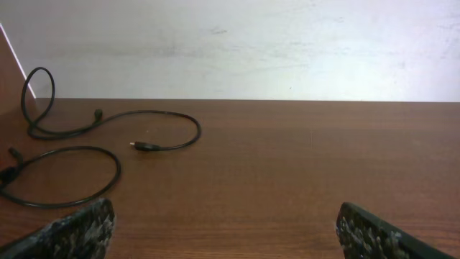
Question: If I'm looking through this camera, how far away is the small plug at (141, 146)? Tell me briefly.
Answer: 41.4 centimetres.

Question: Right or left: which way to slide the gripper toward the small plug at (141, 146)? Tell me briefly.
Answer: Left, no doubt.

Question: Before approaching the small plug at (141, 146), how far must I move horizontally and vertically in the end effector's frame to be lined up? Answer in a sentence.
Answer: Go 15.9 centimetres to the left and 13.6 centimetres down.

